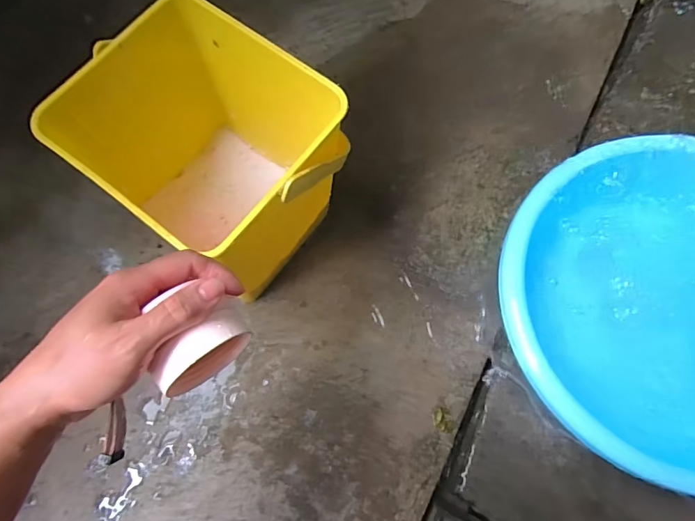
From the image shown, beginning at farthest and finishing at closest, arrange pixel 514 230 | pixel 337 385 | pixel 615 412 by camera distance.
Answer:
pixel 337 385 → pixel 514 230 → pixel 615 412

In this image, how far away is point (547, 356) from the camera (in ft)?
1.49

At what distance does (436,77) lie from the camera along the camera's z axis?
2.426 ft

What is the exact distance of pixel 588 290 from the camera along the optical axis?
475 mm

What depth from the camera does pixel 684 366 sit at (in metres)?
0.45

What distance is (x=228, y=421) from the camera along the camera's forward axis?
54.1 centimetres

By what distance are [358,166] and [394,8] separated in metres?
0.32

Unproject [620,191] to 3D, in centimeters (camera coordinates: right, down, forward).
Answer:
(30.3, -7.6, 50.9)

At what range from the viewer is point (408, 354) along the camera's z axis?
586 mm

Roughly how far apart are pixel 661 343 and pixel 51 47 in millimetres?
1074

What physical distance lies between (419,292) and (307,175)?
27.2cm

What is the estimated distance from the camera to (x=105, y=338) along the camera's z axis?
0.720ft

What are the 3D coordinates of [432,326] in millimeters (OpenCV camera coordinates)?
(116, 92, 602)

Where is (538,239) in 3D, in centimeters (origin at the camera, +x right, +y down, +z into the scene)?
(20.9, -2.2, 49.5)

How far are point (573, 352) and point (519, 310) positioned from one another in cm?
6.5

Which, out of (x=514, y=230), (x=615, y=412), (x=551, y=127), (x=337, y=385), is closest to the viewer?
(x=615, y=412)

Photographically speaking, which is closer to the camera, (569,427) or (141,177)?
(569,427)

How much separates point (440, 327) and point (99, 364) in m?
0.47

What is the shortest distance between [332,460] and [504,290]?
0.961 ft

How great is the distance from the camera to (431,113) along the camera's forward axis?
719 millimetres

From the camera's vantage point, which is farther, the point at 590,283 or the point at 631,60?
the point at 631,60

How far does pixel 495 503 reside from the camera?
0.52m

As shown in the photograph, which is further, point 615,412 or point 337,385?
point 337,385
